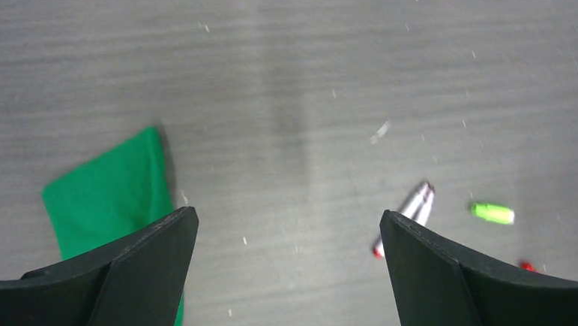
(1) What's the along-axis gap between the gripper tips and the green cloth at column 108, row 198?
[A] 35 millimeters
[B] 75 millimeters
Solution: [B]
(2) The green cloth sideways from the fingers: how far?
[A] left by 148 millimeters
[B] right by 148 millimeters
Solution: [A]
